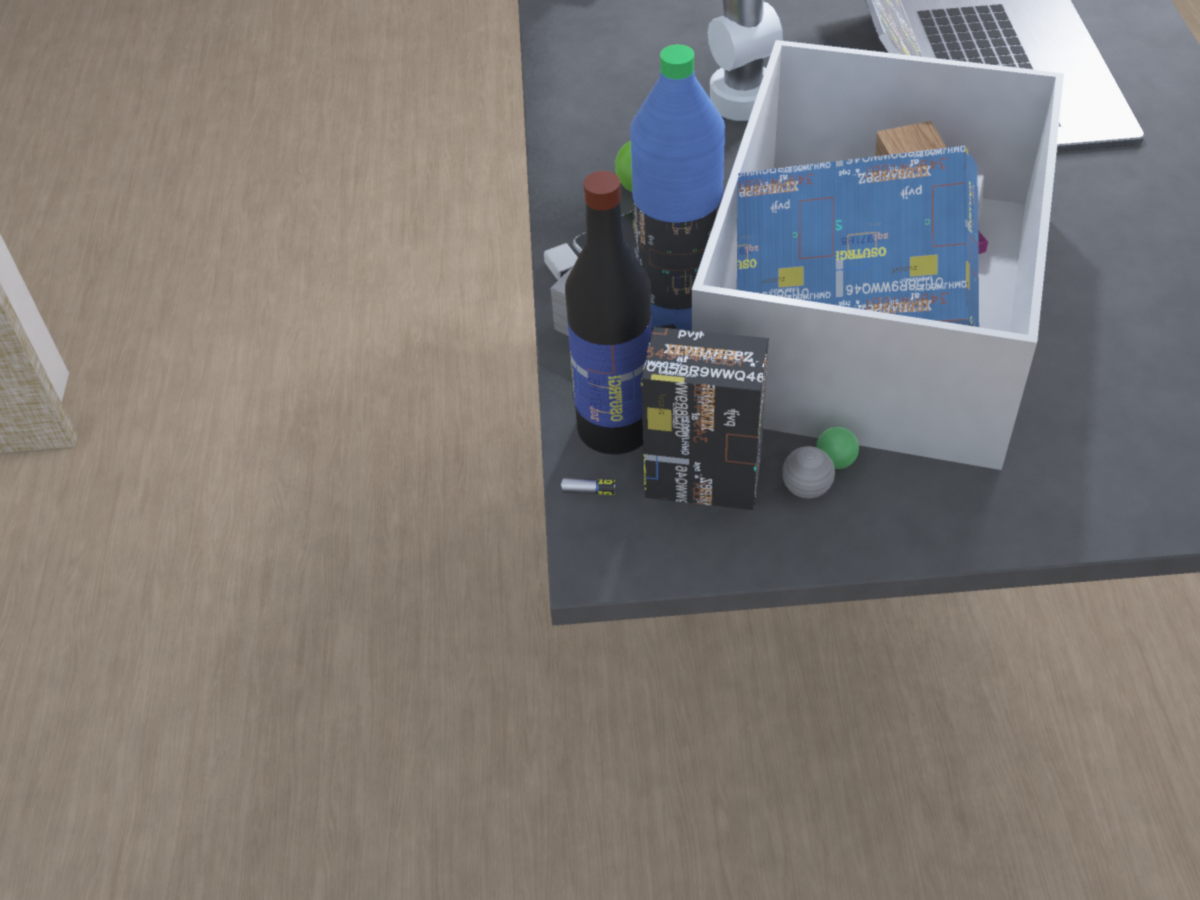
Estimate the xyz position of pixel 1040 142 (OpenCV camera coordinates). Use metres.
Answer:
(0.471, -0.329, 1.463)

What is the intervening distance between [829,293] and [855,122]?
0.329 metres

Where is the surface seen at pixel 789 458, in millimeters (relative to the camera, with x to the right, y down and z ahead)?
(175, 8, 1262)

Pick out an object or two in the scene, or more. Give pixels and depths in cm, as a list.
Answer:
- battery (588,486): 128.5 cm
- bottle (675,184): 127.3 cm

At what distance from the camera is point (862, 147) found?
1534 millimetres

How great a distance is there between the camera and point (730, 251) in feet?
4.473

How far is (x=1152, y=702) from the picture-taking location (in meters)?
2.030

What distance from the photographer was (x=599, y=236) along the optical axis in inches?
45.13

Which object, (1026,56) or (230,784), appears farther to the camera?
(230,784)

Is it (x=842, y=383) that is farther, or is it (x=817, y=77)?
(x=817, y=77)

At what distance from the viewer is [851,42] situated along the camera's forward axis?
1.756 metres

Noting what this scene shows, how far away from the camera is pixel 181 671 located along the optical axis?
214.2 centimetres

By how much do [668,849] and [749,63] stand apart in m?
1.062

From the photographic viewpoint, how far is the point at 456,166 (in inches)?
115.51

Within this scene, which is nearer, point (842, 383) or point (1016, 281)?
point (842, 383)

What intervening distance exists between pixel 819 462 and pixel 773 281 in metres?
0.182

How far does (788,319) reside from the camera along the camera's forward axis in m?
1.220
